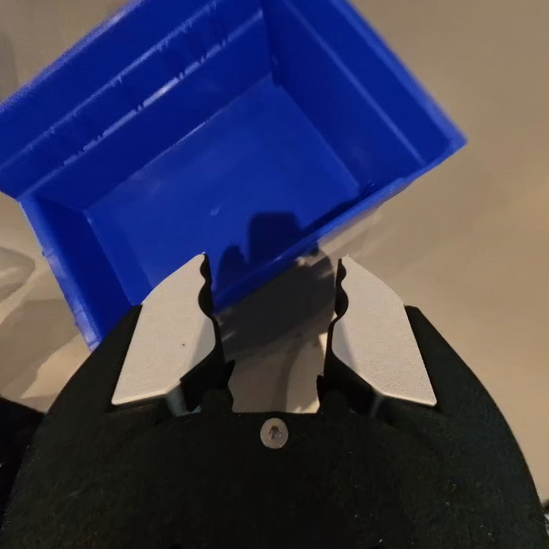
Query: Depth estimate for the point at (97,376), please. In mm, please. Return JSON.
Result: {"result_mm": 64}
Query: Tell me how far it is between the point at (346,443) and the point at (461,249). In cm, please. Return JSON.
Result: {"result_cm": 22.9}
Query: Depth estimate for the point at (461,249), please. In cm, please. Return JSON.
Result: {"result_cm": 20.7}
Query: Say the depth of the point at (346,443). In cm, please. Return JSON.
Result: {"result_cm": 4.7}
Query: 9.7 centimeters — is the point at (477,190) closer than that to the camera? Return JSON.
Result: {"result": false}
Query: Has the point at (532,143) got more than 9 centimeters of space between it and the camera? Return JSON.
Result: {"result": true}
